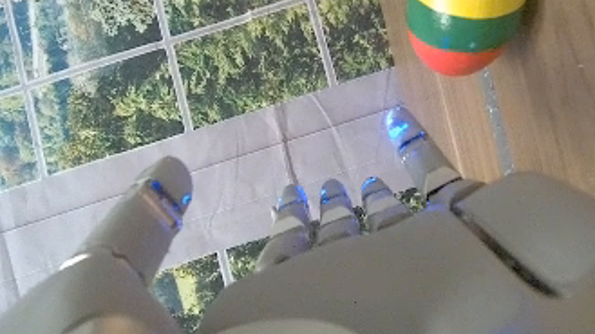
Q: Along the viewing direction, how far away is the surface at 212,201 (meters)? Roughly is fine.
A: 0.54
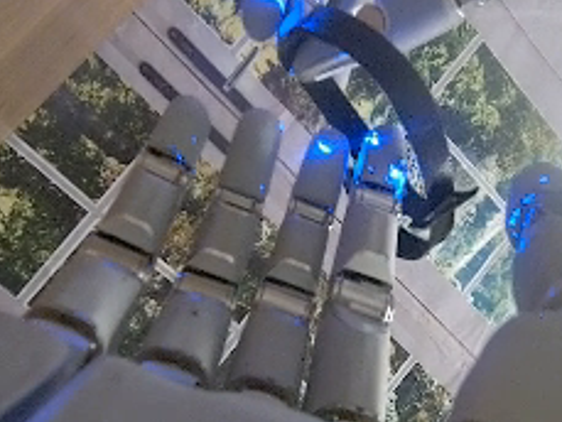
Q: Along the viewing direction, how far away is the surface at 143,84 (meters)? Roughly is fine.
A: 0.61
